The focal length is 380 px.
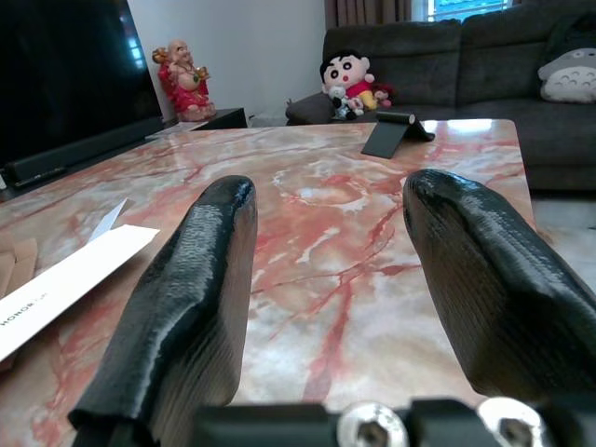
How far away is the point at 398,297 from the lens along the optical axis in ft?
0.978

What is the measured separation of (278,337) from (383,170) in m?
0.336

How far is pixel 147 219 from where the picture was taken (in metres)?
0.518

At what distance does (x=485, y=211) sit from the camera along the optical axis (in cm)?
6.8

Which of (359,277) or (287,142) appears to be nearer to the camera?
(359,277)

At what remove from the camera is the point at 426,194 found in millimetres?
81

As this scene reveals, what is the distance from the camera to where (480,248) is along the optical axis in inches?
2.51

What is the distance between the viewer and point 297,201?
1.619 ft

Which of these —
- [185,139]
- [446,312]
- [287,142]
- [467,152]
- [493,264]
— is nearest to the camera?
[493,264]

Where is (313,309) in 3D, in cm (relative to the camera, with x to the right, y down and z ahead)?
(1.5, 7.2, 30.1)

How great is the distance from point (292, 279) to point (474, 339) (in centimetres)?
27.5

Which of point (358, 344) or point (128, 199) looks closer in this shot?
point (358, 344)

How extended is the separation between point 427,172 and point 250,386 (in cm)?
20.4

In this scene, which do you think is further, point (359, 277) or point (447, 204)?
point (359, 277)

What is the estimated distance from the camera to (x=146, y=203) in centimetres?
57.5

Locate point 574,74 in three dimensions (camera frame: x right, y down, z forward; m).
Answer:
(1.102, -0.570, 1.474)

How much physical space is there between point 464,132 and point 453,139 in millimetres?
45

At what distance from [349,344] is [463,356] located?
196mm

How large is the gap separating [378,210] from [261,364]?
239mm

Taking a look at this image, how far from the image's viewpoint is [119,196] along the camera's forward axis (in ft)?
2.045

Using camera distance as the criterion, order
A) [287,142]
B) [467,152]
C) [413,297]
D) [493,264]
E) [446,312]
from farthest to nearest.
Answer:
[287,142], [467,152], [413,297], [446,312], [493,264]

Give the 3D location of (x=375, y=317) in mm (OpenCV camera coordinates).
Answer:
(61, 73, 282)

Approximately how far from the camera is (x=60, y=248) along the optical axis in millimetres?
479
